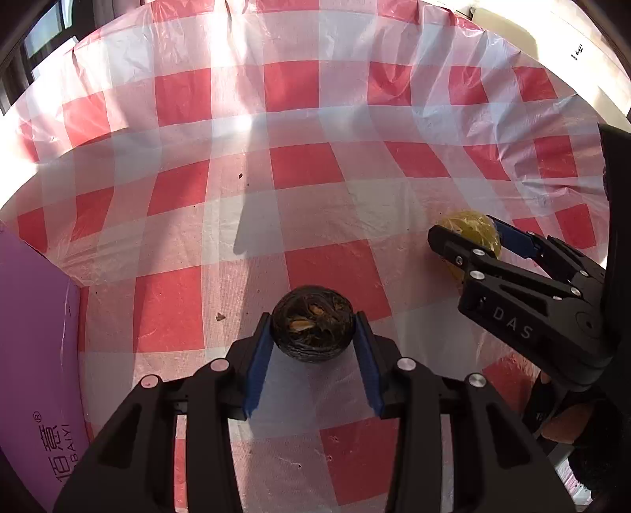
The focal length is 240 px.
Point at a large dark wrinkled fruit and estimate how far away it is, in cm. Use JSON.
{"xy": [312, 319], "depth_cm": 10.6}
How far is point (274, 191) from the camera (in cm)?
17.8
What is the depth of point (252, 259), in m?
0.151
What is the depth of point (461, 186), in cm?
19.7
